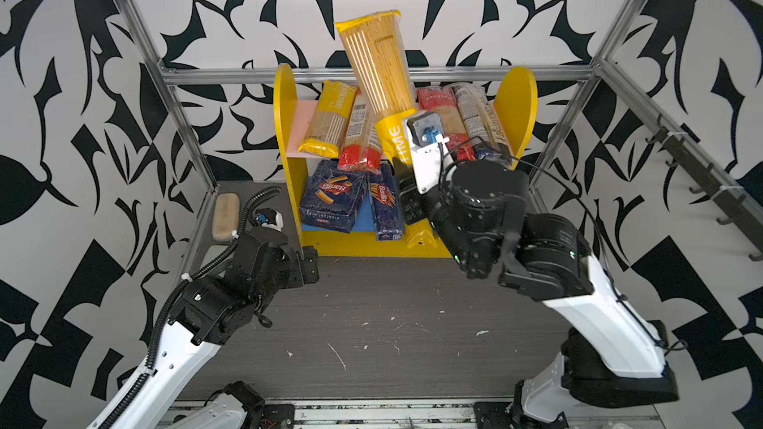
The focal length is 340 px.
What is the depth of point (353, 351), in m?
0.854
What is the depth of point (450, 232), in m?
0.373
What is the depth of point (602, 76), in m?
0.896
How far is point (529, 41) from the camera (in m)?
0.901
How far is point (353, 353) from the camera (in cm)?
84.5
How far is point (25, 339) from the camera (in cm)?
56.7
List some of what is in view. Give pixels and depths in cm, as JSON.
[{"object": "blue Barilla pasta box", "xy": [331, 196], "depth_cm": 91.3}, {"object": "beige zipper case", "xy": [225, 210], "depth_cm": 109.4}]
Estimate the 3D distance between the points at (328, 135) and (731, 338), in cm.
83.5
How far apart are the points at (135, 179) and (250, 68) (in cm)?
42.5
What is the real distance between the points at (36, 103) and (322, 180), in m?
0.589
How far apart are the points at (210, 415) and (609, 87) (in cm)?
115.3
